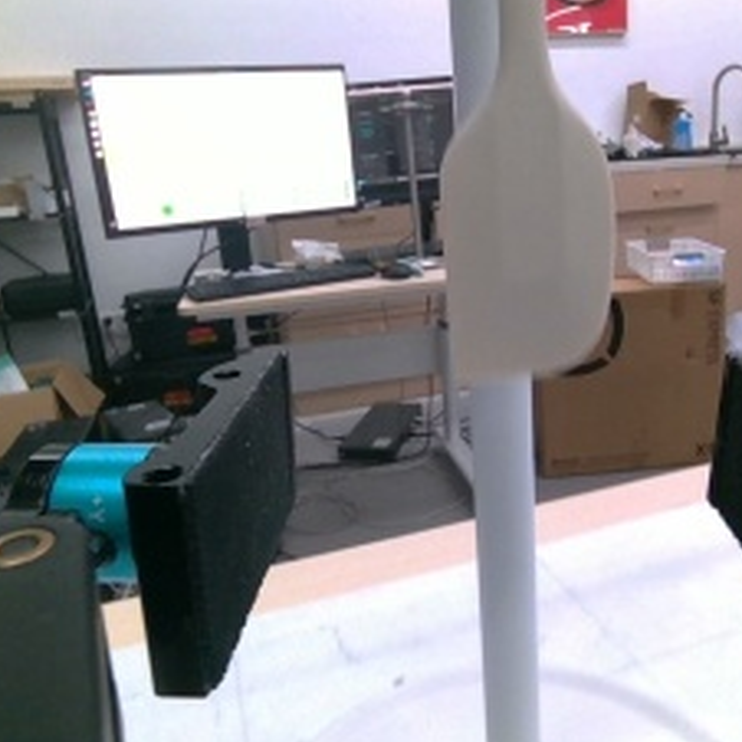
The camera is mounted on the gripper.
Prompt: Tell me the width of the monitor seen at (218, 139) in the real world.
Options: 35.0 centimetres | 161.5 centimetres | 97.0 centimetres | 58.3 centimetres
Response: 35.0 centimetres

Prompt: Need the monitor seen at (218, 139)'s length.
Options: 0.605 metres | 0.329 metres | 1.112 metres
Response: 0.605 metres

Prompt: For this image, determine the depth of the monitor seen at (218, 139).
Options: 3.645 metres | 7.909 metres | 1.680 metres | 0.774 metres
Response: 1.680 metres

